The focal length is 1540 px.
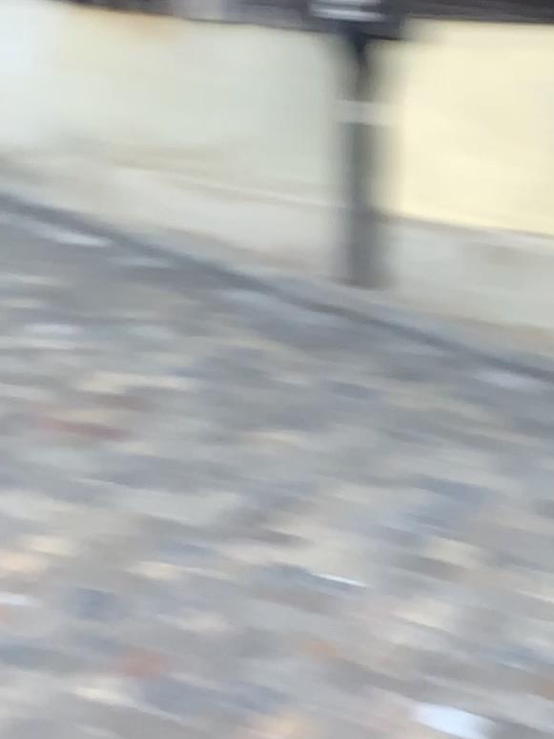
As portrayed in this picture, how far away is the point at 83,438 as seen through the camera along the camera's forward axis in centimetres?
354

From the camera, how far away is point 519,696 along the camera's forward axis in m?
2.62

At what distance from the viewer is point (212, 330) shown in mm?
4349

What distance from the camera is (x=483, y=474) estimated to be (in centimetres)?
351

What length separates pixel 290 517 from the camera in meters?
3.23

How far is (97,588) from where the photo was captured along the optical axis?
2864 millimetres

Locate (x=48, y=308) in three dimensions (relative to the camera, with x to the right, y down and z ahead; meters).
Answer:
(-0.65, -0.17, 4.40)

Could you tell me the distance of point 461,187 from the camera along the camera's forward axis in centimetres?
447

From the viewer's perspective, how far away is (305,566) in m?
3.02

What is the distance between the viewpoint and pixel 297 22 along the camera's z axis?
471 cm
